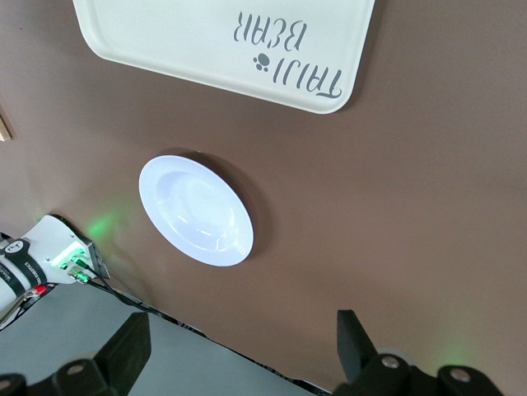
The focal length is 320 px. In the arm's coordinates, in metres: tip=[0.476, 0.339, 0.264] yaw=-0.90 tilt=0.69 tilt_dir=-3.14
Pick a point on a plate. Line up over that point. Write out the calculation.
Plate: pixel (196, 210)
Going straight down, the gripper lands at: (361, 125)
Gap right in the image ≈ -0.247 m
Gap up in the image ≈ -0.201 m
Image right, in the arm's axes = (cos(yaw), sin(yaw)) = (cos(-0.90), sin(-0.90)) = (0.622, -0.783)
Image up, in the arm's axes = (-sin(yaw), cos(yaw)) = (0.783, 0.622)
Move = gap right × image right + gap up × image up = -0.247 × (0.622, -0.783) + (-0.201) × (0.783, 0.622) = (-0.311, 0.068) m
New position = tip + move = (0.476, 0.339) + (-0.311, 0.068) = (0.165, 0.407) m
Length of the move = √((-0.311)² + 0.068²) = 0.318 m
Lined up to begin with (within 0.02 m)? 0.318 ≥ 0.02, so no
